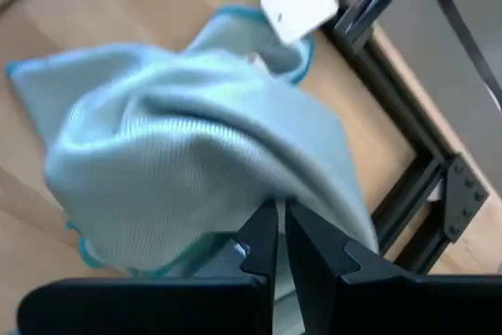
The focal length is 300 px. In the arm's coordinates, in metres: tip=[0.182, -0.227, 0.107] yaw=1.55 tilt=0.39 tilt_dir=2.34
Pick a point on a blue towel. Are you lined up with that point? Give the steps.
Blue towel: at (243, 158)
Going straight down, the gripper lands at: (227, 179)
Gap right in the picture ≈ -0.016 m (as if seen from straight overhead; perspective puts the point's pixel right of the landing spot)
Gap up in the picture ≈ 0.023 m
Picture right, in the arm's axes = (cos(yaw), sin(yaw)) = (cos(1.55), sin(1.55)) = (0.021, 1.000)
Picture up, in the arm's axes = (-sin(yaw), cos(yaw)) = (-1.000, 0.021)
Move = gap right · picture right + gap up · picture up = -0.016 · (0.021, 1.000) + 0.023 · (-1.000, 0.021) = (-0.023, -0.016) m
Target = tip + move = (0.182, -0.227) + (-0.023, -0.016) = (0.159, -0.243) m
Distance to move = √((-0.023)² + (-0.016)²) = 0.028 m
Lined up (within 0.02 m)? 0.028 ≥ 0.02, so no
